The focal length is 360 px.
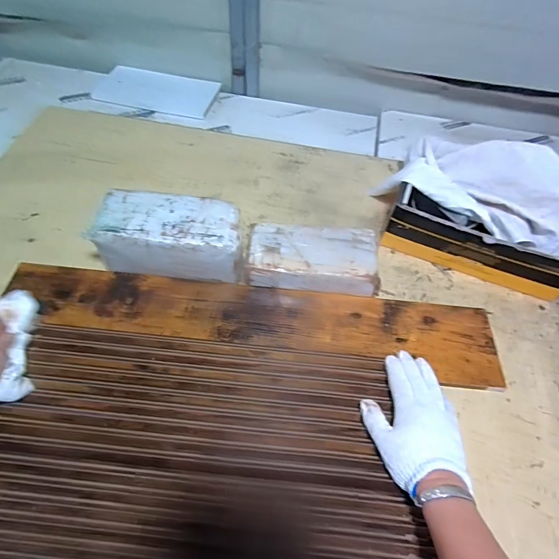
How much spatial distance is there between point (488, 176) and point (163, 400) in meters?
0.645

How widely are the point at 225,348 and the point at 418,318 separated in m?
0.303

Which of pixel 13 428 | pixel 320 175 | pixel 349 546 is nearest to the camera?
pixel 349 546

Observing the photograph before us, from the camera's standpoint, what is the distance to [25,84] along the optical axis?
94.9 centimetres

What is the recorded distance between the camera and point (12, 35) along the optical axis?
1.046m

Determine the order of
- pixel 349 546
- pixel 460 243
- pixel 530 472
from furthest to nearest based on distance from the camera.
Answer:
pixel 460 243, pixel 530 472, pixel 349 546

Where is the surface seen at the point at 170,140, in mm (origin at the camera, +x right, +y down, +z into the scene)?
(-241, -301, 825)

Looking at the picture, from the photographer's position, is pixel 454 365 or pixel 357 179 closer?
pixel 454 365

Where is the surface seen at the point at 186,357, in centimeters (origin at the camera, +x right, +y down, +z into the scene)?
(-12.4, 10.7, 46.8)

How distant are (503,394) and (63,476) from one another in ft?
1.902

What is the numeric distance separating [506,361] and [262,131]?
71.4cm

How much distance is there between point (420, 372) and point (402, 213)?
27.3 centimetres

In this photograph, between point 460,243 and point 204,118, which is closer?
point 460,243

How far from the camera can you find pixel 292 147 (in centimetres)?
82.9

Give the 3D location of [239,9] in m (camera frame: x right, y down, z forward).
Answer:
(-0.089, -0.573, 0.843)

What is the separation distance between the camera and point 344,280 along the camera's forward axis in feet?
1.827

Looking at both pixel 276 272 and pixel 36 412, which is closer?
pixel 36 412

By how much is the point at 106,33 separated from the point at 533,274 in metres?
1.129

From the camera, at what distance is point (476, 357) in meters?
0.532

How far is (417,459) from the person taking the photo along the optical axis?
0.370 meters

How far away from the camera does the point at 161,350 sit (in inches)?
18.59

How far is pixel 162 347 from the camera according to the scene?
1.559 ft

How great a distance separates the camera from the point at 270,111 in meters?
0.968
